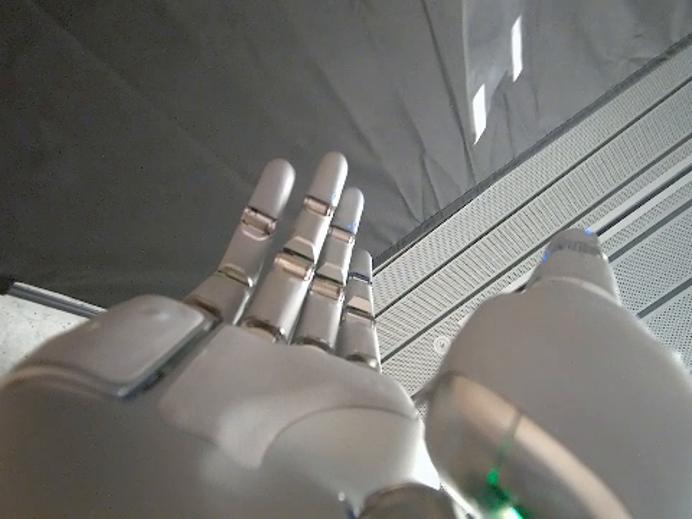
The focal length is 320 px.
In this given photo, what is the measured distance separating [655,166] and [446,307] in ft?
3.296

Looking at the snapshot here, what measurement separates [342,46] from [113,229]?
45.2 centimetres

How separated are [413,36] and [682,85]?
172.5cm

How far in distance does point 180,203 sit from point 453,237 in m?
1.116

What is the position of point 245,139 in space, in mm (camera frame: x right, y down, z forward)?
(-156, -173, 505)

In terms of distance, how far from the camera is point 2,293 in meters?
0.531

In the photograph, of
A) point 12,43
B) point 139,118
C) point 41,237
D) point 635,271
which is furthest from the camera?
point 635,271

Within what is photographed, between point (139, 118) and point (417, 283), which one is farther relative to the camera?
point (417, 283)

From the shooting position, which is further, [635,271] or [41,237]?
[635,271]

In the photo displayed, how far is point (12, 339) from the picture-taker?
0.560 metres

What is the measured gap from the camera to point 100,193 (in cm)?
48.5

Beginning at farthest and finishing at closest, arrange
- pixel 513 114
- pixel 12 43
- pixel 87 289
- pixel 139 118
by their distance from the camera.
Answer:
pixel 513 114
pixel 87 289
pixel 139 118
pixel 12 43

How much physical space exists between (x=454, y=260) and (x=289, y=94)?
113.6cm

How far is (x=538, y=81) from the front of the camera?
25.12 inches

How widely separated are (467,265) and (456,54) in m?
1.024

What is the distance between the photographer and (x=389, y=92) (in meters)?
0.541

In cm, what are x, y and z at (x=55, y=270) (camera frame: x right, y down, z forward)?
(-49.4, 1.8, 54.2)

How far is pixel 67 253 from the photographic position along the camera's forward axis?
1.734ft

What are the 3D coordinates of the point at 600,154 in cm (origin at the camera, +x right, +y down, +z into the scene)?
(114.8, -43.3, 146.7)

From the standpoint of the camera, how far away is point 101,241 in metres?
0.535

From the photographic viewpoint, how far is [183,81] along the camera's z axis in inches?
16.84

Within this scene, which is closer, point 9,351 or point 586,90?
point 9,351

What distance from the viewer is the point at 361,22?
45.8 centimetres
